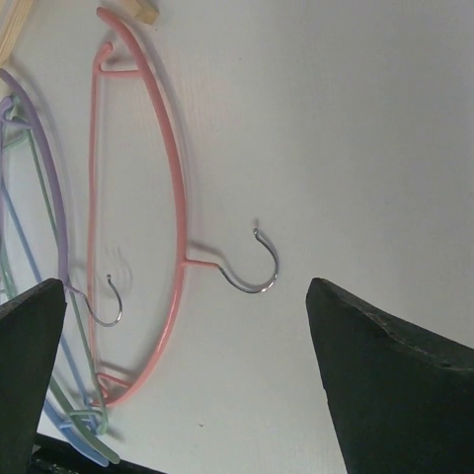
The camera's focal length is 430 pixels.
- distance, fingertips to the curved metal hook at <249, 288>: 21.6 cm.
